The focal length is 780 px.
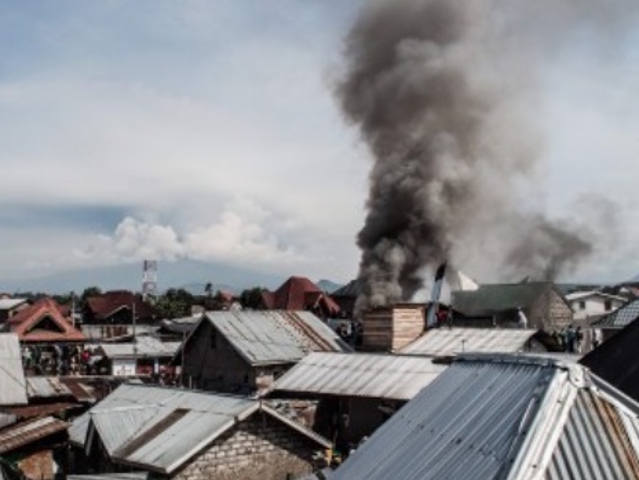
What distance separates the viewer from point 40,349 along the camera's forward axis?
50.5m

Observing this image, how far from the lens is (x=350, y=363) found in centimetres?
2851

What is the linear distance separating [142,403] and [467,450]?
20.5m

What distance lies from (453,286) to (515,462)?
55.2 metres

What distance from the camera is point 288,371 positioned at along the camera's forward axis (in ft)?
98.9

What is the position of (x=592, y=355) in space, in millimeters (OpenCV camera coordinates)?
(4585, 1932, 13022)

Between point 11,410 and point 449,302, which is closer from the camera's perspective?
point 11,410

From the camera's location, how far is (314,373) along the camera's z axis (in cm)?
2886

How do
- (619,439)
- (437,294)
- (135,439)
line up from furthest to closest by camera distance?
(437,294)
(135,439)
(619,439)

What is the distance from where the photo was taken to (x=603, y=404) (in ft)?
18.3

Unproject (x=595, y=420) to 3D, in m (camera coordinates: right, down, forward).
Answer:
(1.95, 1.27, 5.46)

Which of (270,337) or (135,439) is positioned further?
(270,337)

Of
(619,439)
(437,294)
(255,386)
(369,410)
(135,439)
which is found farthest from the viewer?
(437,294)

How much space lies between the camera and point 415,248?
181 feet

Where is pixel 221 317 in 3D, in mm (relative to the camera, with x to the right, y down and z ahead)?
(-4407, 3490, 34684)

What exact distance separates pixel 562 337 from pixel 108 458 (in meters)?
24.9

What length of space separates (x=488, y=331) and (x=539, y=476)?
91.2 feet

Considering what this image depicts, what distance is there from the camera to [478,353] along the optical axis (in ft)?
26.0

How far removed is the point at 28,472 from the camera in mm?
26007

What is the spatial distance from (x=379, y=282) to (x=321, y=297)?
855 inches

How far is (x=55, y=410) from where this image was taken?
101 ft

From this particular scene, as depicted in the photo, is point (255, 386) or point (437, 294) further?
point (437, 294)

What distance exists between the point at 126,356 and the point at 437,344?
21467 mm
